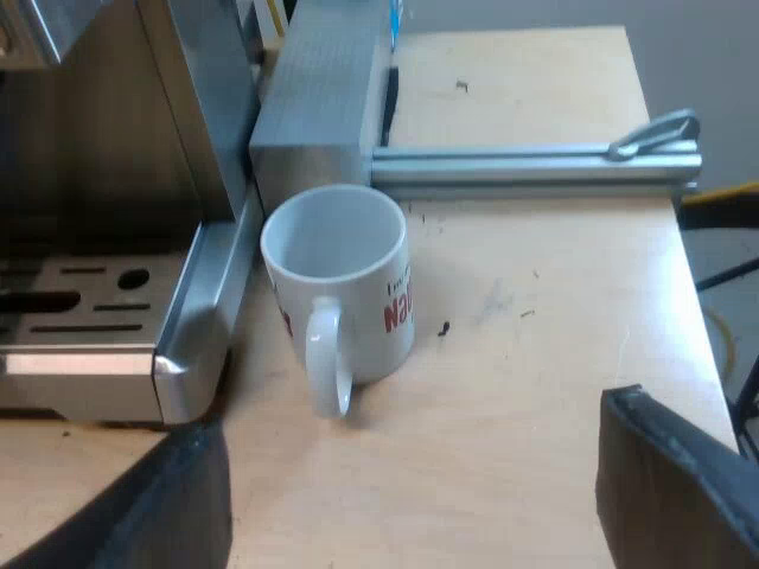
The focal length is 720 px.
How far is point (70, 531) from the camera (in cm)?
8.0
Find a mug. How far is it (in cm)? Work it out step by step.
Position in the image: (362, 311)
Edges: (317, 189), (380, 377)
Size in pixels = √((380 − 317)² + (377 − 189)²) = 198 px
Actual size ≈ 11.9 cm
Distance = focal length × actual size / size in pixels = 720 × 11.9 / 198 = 43.3 cm
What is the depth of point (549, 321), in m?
0.467
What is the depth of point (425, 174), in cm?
53.9
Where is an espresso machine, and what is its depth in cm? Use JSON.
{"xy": [113, 135], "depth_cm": 43.7}
